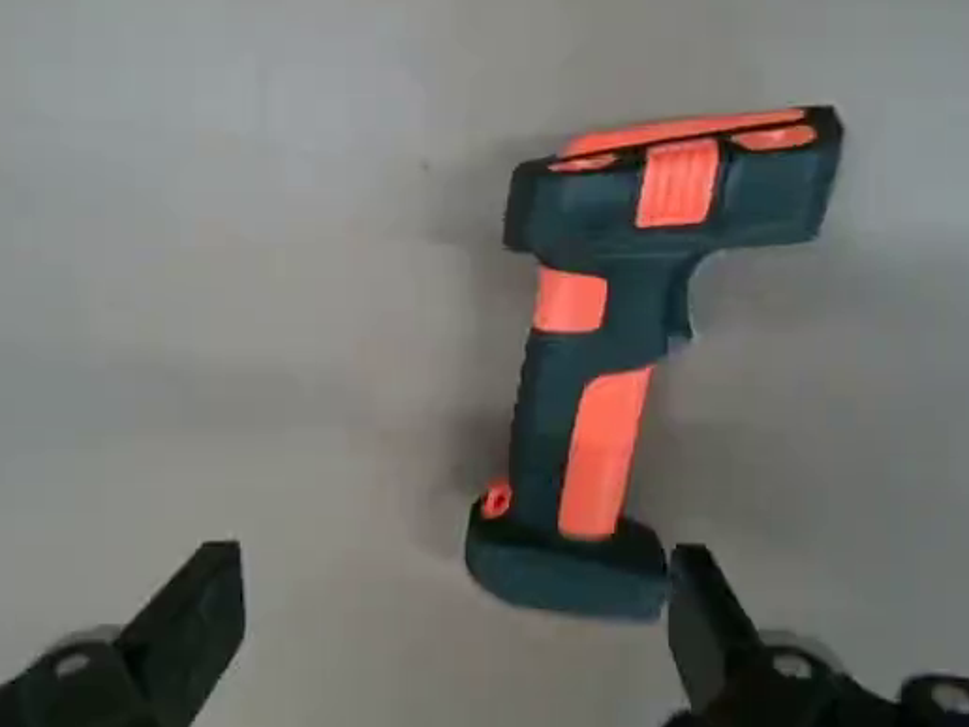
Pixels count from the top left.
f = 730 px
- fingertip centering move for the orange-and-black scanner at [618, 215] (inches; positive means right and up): 1.7, 2.9
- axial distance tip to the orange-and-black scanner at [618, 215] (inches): 2.7
